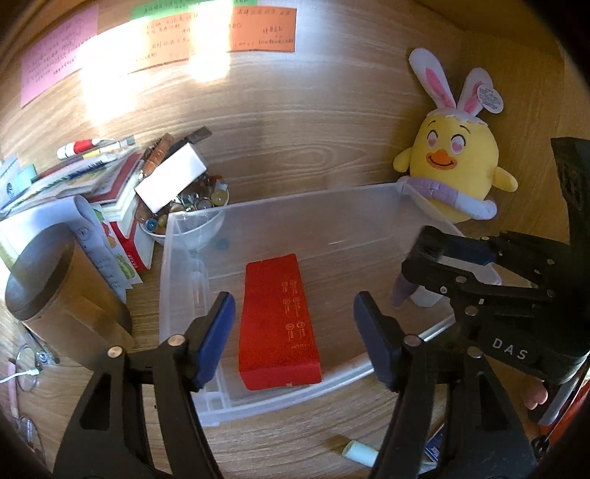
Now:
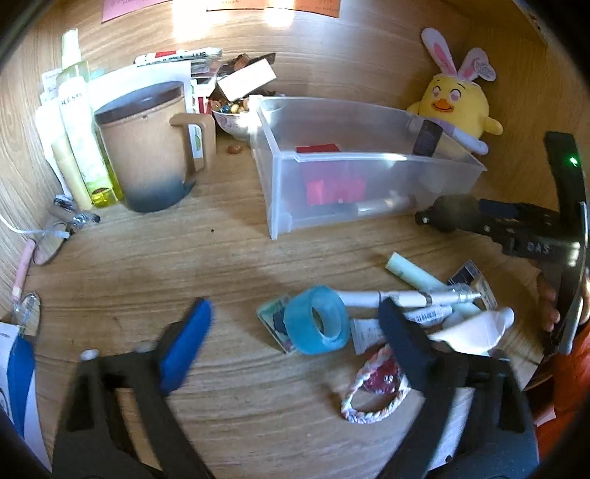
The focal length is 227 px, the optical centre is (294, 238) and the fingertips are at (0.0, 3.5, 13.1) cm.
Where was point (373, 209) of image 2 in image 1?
[334, 380]
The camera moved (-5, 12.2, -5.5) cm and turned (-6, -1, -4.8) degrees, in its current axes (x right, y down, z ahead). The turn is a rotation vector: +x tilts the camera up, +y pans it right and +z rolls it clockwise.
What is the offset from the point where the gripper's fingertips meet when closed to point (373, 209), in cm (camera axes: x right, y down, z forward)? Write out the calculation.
In image 1: (334, 380)
Lens distortion: too large to triangulate
Depth ≈ 20.3 cm
Right of the camera ≈ 7.4 cm
Down from the camera ≈ -2.7 cm
Offset = (right, down, depth) − fingertips = (7.4, -2.7, 20.3) − (0.0, 3.5, 13.1) = (7.4, -6.2, 7.2) cm
Between the fingers? no
